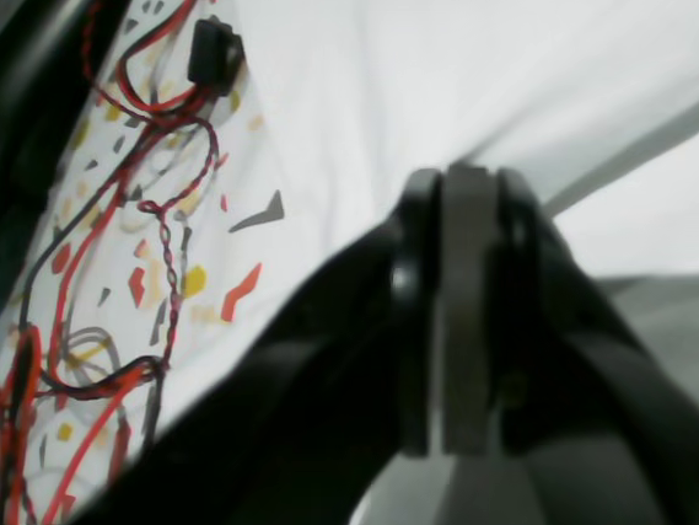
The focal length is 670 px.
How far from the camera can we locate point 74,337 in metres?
0.279

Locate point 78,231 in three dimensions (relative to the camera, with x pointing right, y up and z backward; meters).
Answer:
(-0.111, 0.013, -0.304)

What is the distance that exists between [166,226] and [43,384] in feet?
0.282

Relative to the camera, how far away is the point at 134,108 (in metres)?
0.300

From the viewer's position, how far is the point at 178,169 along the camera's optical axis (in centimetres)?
26.2

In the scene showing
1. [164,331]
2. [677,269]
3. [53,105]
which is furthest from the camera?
[53,105]

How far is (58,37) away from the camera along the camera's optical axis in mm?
339

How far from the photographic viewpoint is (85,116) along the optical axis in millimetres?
337

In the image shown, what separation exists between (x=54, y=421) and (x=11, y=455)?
0.031 m

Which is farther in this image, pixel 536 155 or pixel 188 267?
pixel 188 267

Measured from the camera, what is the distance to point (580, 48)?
0.488 ft

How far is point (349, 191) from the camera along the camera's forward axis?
19.0 centimetres

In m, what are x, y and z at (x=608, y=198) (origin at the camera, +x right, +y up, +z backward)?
(0.054, 0.013, -0.133)

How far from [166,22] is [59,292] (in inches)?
4.82

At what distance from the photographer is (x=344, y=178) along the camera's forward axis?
0.634 ft

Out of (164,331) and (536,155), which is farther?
(164,331)

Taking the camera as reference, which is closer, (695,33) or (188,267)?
(695,33)

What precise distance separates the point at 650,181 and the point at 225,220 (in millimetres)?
143

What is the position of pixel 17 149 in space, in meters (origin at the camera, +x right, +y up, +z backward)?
(-0.147, 0.051, -0.332)

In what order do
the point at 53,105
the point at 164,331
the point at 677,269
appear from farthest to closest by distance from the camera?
1. the point at 53,105
2. the point at 164,331
3. the point at 677,269

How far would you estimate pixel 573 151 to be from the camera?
142 millimetres

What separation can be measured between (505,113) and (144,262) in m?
0.154

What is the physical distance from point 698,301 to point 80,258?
0.817ft
